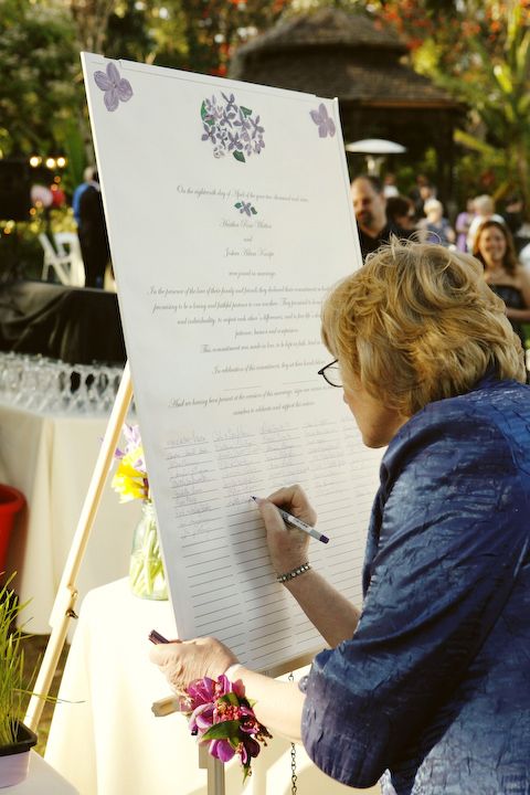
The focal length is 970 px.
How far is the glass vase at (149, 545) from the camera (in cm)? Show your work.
Opposite edges: (145, 502), (162, 600)
True size: about 22.5 cm
Apparent size = sqrt((162 - 145)^2 + (600 - 502)^2) = 99 px
Distance = focal length * true size / apparent size = 970 * 22.5 / 99 = 220.5 cm
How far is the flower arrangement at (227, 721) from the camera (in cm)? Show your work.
Opposite edges: (197, 680), (250, 774)
True size: about 16.2 cm
Apparent size = sqrt((250 - 197)^2 + (774 - 680)^2) = 108 px
Distance = focal length * true size / apparent size = 970 * 16.2 / 108 = 145.5 cm
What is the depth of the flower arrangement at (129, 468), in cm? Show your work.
Opposite edges: (125, 424), (137, 501)
True size: about 18.4 cm
Apparent size = sqrt((137 - 125)^2 + (501 - 424)^2) = 78 px
Distance = focal length * true size / apparent size = 970 * 18.4 / 78 = 228.8 cm
